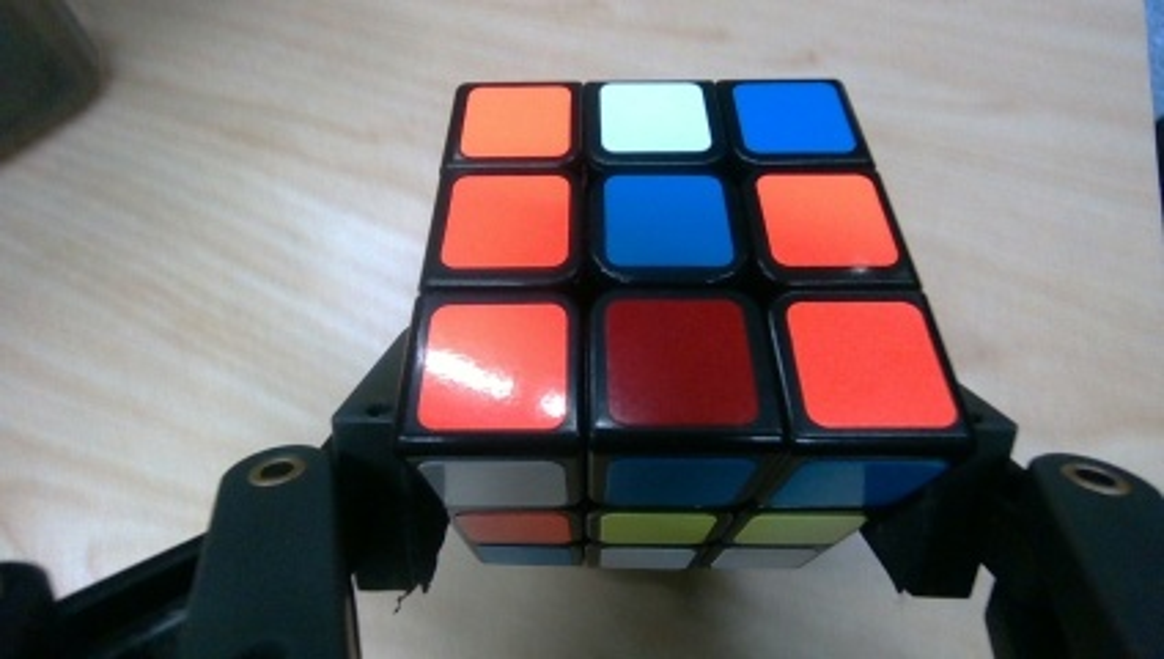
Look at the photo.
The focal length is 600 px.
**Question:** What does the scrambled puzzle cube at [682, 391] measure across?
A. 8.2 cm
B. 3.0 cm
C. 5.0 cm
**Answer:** C

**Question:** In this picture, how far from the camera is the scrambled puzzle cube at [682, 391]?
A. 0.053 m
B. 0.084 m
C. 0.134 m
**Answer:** A

